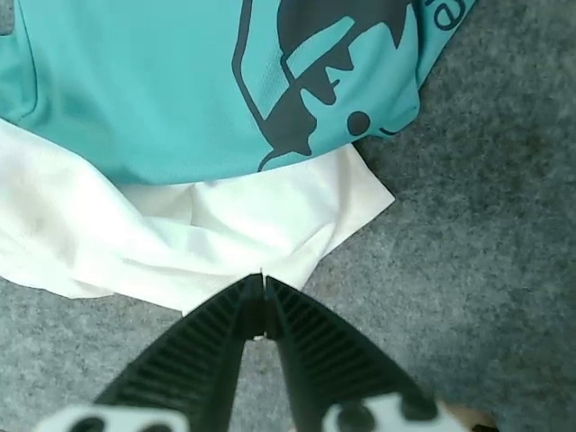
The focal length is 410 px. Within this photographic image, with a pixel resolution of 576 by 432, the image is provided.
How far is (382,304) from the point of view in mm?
205

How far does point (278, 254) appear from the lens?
0.171m

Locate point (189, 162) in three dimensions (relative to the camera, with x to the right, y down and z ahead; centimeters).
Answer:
(-4.0, -2.2, 16.8)

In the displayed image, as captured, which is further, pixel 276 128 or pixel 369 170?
pixel 369 170

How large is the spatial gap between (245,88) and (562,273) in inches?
6.70

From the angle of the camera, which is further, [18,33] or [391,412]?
[18,33]

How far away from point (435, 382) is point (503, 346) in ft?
0.124

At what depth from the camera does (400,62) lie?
15.9 centimetres

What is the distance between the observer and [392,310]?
0.204 m

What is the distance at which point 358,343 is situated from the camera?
0.094 m

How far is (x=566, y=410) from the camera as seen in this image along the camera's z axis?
8.01 inches

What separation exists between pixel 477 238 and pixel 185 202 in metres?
0.139

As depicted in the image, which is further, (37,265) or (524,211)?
(524,211)

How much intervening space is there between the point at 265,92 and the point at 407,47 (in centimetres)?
5.8

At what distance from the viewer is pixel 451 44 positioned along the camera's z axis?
183mm

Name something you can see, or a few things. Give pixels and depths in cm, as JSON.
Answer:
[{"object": "white shirt", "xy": [226, 225], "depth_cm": 17.4}]

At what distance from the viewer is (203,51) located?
162 mm

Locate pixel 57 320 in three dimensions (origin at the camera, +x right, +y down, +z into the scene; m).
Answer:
(-0.128, 0.058, 0.229)
